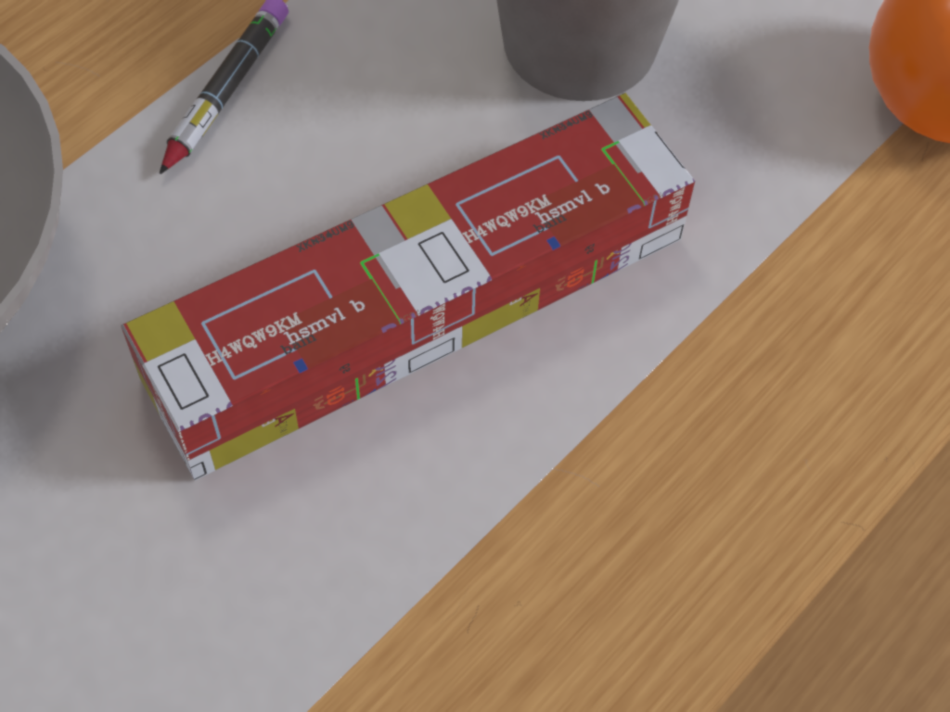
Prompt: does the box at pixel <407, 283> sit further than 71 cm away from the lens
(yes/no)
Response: No.

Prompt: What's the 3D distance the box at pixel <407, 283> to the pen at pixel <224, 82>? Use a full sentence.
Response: Going straight from the box at pixel <407, 283> to the pen at pixel <224, 82> covers 13.6 cm.

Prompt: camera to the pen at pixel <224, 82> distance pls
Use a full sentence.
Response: The range from the camera to the pen at pixel <224, 82> is 60.8 cm.

